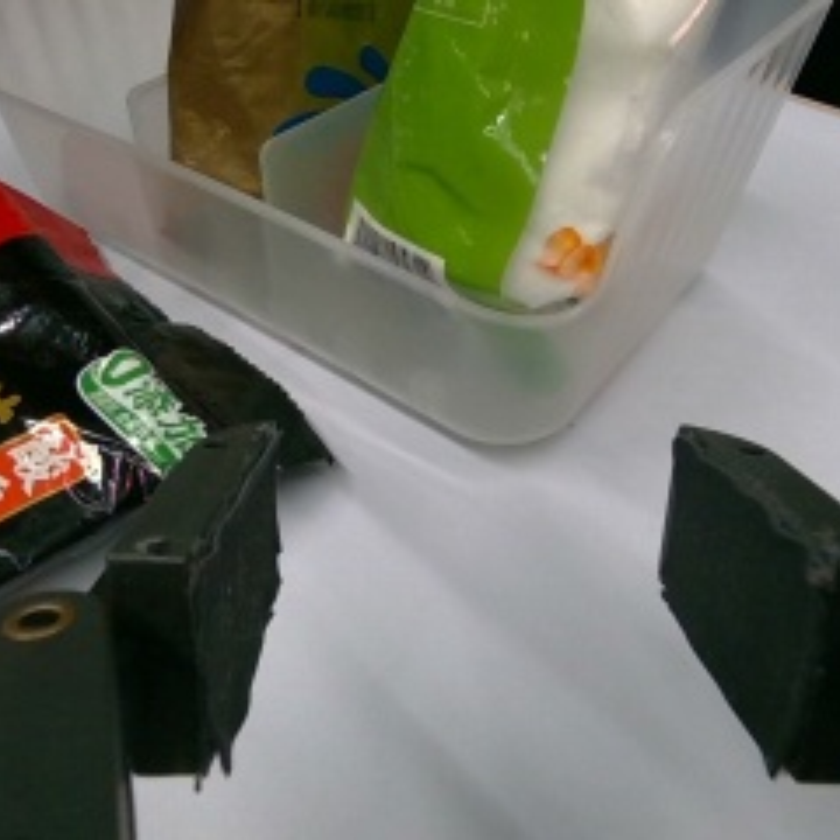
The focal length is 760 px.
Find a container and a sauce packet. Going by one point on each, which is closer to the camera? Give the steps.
Container: at (495, 372), depth ≈ 17.1 cm
Sauce packet: at (530, 96), depth ≈ 13.6 cm
Depths: 13.6 < 17.1
Closer: sauce packet
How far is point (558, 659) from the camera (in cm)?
15.7
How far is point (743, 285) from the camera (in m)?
0.249
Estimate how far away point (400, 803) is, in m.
0.138
